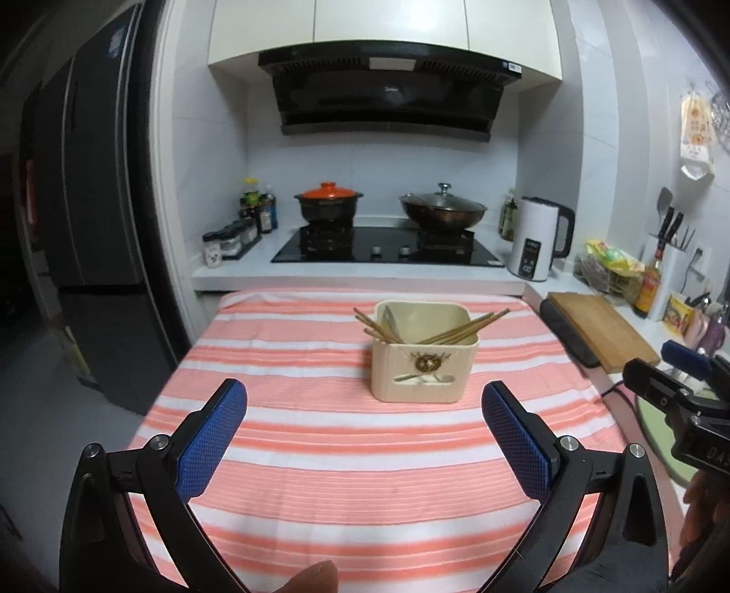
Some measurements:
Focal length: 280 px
Input: Who's closer to the camera, pixel [134, 269] or pixel [217, 222]?
Output: pixel [134, 269]
Input: Who's closer to the camera, pixel [596, 243] or pixel [194, 445]?
Output: pixel [194, 445]
Input: Who's closer to the camera, pixel [349, 413] or pixel [523, 179]?
Output: pixel [349, 413]
Input: Pixel [165, 184] is less than 1200mm from camera, true?
Output: yes
Input: How far is pixel [165, 184] from pixel [523, 179], in mm?
Output: 1363mm
